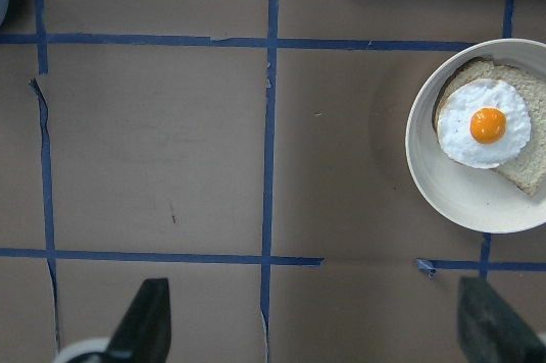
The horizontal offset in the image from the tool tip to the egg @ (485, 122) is 19 cm right.
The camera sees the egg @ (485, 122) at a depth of 47 cm.
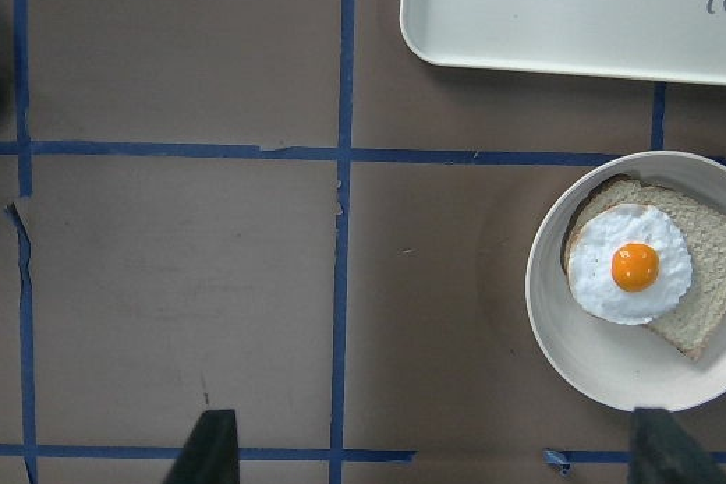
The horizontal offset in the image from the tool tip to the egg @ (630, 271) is 17 cm right.
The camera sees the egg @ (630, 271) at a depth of 47 cm.
